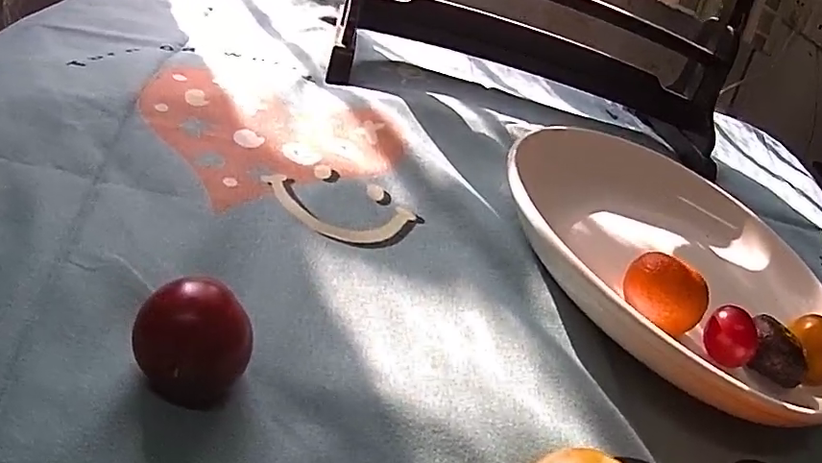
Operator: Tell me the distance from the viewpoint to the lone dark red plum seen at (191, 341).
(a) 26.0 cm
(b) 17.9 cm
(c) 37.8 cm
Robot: (b) 17.9 cm
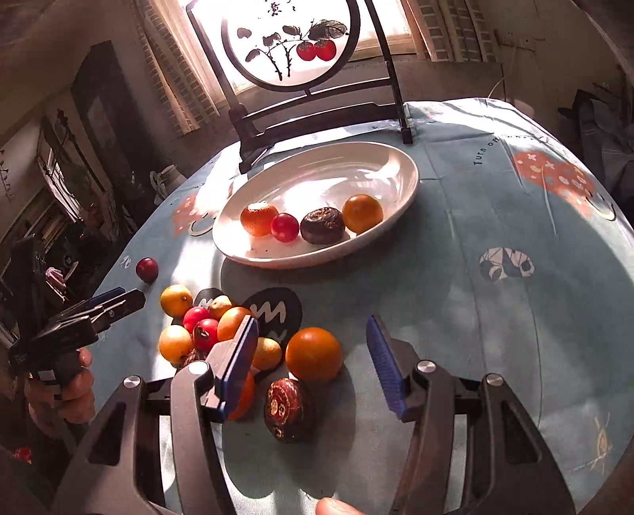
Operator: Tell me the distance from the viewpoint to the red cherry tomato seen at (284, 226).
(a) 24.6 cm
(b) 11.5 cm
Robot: (a) 24.6 cm
